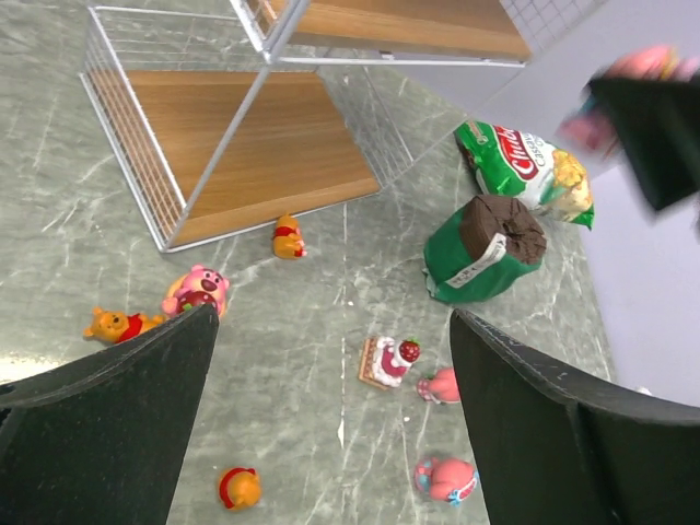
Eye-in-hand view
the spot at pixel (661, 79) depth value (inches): 8
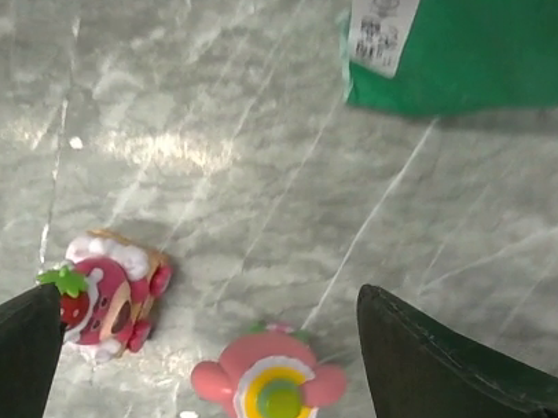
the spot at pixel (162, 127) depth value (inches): 10
